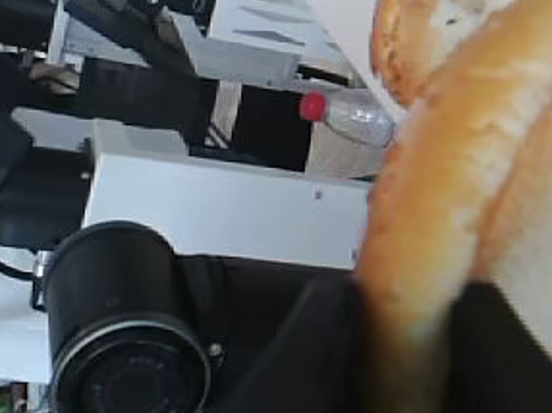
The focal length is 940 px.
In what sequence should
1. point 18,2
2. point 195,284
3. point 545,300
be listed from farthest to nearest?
point 18,2, point 195,284, point 545,300

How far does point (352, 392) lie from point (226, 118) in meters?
2.20

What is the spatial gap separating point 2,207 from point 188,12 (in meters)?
0.42

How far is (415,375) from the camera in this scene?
115 mm

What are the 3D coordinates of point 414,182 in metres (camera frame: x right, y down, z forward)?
(0.017, -0.003, 0.117)

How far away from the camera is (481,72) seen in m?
0.12

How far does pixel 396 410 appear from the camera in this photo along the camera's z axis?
118mm

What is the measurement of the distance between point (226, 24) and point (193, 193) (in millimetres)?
331

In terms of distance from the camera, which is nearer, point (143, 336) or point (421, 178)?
point (421, 178)

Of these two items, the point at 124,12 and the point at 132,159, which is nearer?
the point at 132,159

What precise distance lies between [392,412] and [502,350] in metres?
0.03

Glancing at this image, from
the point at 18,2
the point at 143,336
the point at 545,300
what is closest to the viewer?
the point at 545,300

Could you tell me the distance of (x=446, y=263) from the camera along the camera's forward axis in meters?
0.11

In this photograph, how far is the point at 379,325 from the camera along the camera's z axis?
0.12m

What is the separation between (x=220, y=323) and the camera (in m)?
0.41

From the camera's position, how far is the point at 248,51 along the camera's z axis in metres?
1.24

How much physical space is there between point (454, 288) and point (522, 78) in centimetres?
2.9

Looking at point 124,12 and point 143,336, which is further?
point 124,12

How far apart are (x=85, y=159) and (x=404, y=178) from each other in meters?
0.85

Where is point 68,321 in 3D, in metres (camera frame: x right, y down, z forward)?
(-0.083, 0.046, 0.404)

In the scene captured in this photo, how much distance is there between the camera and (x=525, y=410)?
0.279 feet

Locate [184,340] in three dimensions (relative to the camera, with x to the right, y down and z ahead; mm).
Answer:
(-36, 54, 392)

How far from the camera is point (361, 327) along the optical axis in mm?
118
